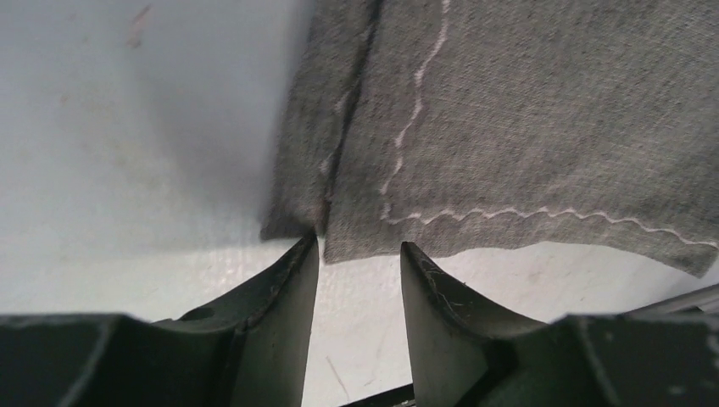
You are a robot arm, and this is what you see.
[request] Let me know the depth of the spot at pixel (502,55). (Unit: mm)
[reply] 125 mm
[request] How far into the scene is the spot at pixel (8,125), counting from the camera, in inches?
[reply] 3.6 in
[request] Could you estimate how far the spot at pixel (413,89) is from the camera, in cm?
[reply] 12.1 cm
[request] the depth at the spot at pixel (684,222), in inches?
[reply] 8.9 in
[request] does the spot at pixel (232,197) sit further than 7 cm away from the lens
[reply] yes
